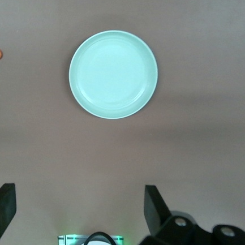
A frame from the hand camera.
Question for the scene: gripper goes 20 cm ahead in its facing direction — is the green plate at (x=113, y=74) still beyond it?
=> Yes
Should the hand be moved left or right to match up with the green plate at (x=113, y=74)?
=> Hmm, right.
